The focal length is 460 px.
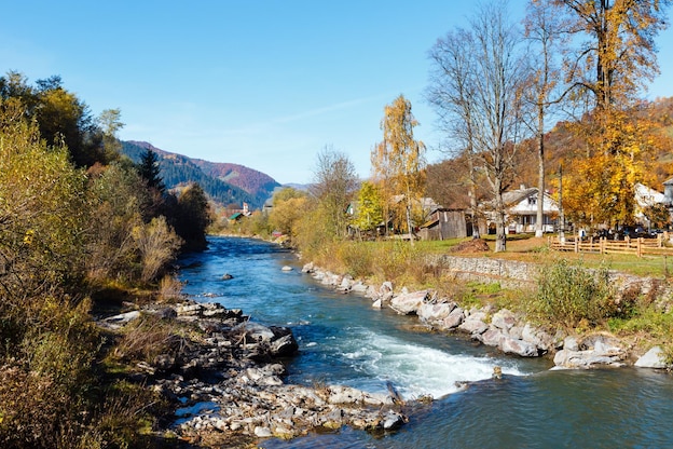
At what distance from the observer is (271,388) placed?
524 inches

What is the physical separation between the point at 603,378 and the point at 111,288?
71.6 feet

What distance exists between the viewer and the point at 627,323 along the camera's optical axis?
16238 millimetres

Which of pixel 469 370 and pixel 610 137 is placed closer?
pixel 469 370

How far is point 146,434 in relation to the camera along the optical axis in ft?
31.2

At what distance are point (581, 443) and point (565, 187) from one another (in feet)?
66.3

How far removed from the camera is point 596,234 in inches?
1235

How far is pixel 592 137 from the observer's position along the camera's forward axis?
84.5ft

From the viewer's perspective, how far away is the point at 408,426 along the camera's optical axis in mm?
11334

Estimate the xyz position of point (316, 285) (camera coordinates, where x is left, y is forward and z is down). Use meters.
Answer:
(1.49, 34.04, 4.54)

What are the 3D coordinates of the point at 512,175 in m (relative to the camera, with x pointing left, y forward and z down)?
(-12.78, 33.09, -3.55)

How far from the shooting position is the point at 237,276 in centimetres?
3885

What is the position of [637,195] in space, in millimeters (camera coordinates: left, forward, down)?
(-16646, 25217, -1577)

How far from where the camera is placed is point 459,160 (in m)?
34.6

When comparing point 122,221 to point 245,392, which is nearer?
point 245,392

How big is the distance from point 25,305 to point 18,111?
6.93 metres

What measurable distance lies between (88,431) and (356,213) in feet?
158

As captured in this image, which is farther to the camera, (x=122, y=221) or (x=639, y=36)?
(x=122, y=221)

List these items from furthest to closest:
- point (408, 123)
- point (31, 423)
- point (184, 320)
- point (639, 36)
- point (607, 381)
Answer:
point (408, 123), point (639, 36), point (184, 320), point (607, 381), point (31, 423)

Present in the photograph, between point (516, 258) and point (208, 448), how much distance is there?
19.7m

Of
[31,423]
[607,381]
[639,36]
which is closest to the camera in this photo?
[31,423]

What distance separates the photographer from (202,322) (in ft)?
63.9

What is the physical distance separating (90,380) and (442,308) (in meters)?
15.8
